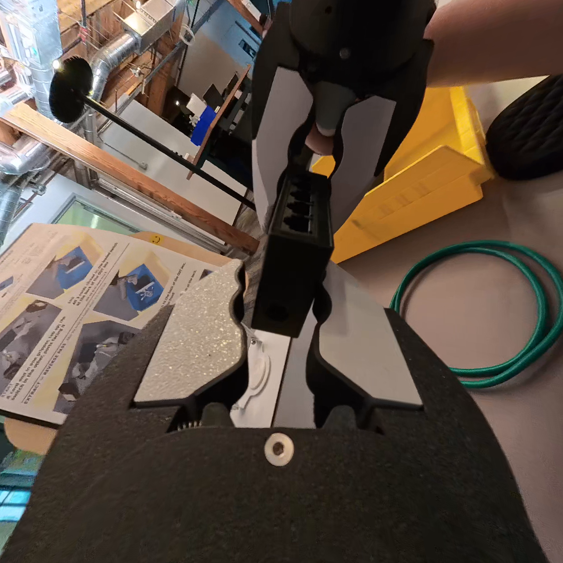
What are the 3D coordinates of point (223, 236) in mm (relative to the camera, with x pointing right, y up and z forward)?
(-756, 596, 3192)

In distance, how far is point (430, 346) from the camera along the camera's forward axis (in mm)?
264

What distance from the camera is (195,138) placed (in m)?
2.266

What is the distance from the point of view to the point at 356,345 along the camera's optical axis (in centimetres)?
7.8

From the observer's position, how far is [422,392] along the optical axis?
6.5 cm

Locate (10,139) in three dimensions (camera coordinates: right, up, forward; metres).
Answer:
(-2.960, 1.559, 2.665)

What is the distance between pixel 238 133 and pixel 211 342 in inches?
56.87

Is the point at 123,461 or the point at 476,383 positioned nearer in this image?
the point at 123,461

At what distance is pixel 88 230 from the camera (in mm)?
444

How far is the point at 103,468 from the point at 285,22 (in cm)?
20.4

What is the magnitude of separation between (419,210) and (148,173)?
5.654 metres

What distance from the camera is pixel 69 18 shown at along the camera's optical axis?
2806 millimetres

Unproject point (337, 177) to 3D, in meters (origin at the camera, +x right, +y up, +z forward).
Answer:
(0.033, 0.062, 0.143)

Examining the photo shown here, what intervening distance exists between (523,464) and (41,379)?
51.6 centimetres

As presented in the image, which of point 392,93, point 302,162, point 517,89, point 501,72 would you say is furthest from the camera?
point 302,162

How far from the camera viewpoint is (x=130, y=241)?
1.427 ft

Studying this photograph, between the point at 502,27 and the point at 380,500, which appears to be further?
the point at 502,27

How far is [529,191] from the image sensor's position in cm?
25.0

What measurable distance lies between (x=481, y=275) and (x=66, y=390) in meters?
0.522

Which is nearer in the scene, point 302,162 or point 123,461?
point 123,461

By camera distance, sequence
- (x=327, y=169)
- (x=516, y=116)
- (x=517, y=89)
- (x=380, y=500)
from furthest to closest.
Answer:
(x=327, y=169)
(x=517, y=89)
(x=516, y=116)
(x=380, y=500)

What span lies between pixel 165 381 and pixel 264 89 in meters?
0.157

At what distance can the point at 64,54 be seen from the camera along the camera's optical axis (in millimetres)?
3014
